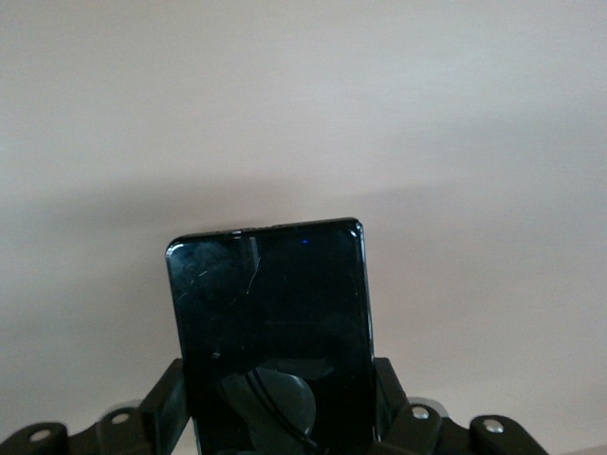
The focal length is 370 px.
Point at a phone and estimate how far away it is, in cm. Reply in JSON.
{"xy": [272, 313], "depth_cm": 13.1}
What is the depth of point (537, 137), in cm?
25.2
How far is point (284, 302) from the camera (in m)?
0.131
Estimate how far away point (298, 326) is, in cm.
13.2
